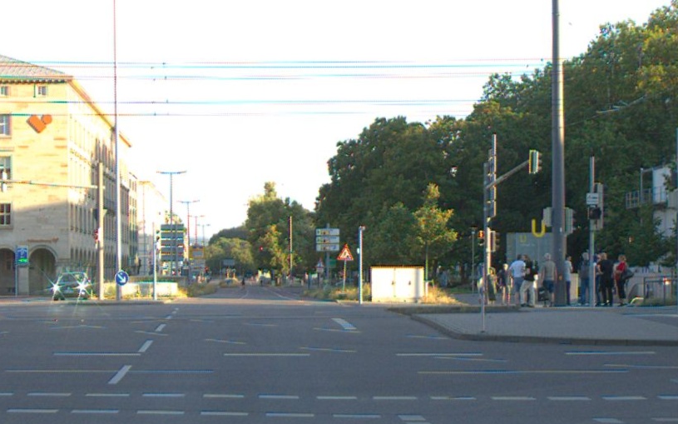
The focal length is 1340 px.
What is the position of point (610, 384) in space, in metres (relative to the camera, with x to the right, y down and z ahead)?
(3.53, 2.14, 17.65)

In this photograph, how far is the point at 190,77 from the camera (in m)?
39.0

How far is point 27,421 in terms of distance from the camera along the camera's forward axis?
1340 cm

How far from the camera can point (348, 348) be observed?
23.9 metres

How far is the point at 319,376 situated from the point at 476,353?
191 inches

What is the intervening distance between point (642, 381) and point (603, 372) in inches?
55.0

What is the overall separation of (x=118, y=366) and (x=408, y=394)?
5.76m

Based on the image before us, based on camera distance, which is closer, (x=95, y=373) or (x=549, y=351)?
(x=95, y=373)

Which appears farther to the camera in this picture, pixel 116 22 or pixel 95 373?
pixel 116 22

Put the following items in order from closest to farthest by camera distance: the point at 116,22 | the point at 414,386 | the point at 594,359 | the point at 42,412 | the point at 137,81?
the point at 42,412
the point at 414,386
the point at 594,359
the point at 137,81
the point at 116,22

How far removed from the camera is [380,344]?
25.0 meters

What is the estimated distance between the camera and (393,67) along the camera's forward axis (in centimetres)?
3676

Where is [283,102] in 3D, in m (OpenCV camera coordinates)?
(-1.51, -2.79, 36.20)

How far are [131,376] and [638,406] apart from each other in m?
6.85

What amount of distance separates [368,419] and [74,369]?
6.86 m

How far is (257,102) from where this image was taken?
3594 centimetres

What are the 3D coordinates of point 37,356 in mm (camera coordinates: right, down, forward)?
(-4976, 2276, 21846)

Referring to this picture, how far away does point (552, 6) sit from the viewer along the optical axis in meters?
47.1

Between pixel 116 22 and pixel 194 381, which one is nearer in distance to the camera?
pixel 194 381

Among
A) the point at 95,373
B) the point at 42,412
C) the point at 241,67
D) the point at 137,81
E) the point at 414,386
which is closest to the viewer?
the point at 42,412

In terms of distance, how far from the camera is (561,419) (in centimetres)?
1421

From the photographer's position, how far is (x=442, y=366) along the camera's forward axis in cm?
2045

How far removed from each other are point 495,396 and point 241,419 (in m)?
3.93
